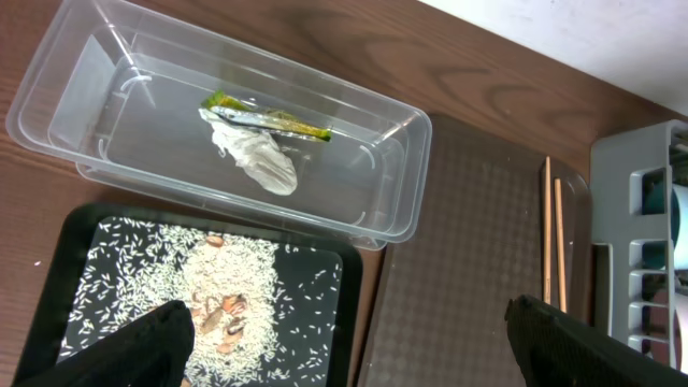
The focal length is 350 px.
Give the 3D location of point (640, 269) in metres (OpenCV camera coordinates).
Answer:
(0.372, 0.096, 0.438)

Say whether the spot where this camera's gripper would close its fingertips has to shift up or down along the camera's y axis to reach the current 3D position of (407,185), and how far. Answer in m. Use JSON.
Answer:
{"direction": "up", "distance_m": 0.042}

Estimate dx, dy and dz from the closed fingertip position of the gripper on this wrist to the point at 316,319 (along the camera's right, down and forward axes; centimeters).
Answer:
(-3.1, 10.1, 27.9)

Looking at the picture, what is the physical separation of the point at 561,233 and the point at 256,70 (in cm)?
45.3

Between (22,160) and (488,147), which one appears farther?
(488,147)

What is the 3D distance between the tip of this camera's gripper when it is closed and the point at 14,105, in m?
0.286

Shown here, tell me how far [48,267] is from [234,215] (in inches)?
6.63

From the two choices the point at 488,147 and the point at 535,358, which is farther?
the point at 488,147

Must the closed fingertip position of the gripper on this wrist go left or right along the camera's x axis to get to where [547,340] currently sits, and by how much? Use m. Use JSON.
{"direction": "right", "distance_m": 0.044}

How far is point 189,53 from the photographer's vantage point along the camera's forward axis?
348mm

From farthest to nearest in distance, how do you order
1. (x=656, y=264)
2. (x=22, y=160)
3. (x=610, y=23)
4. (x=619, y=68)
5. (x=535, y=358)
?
1. (x=619, y=68)
2. (x=610, y=23)
3. (x=656, y=264)
4. (x=22, y=160)
5. (x=535, y=358)

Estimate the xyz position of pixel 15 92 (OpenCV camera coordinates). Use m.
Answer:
(-0.316, -0.096, 0.330)

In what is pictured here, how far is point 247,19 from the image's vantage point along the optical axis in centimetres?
41.2

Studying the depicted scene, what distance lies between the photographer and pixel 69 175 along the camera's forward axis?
1.089ft

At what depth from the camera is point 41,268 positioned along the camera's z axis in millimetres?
313

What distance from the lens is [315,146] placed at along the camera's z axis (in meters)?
0.401

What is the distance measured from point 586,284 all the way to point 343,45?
466 millimetres

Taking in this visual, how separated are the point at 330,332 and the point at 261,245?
120 millimetres

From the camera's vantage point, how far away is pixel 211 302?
344mm

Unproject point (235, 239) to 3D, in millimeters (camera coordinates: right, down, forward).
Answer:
(-115, 47, 362)

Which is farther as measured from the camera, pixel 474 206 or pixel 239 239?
pixel 474 206

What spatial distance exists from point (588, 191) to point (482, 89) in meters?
0.220

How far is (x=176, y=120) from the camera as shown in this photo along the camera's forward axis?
365 mm

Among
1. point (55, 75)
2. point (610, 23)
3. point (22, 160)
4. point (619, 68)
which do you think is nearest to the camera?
point (55, 75)

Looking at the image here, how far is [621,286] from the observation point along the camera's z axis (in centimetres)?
44.9

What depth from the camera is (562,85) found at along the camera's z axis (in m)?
0.546

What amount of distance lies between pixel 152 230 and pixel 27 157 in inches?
5.15
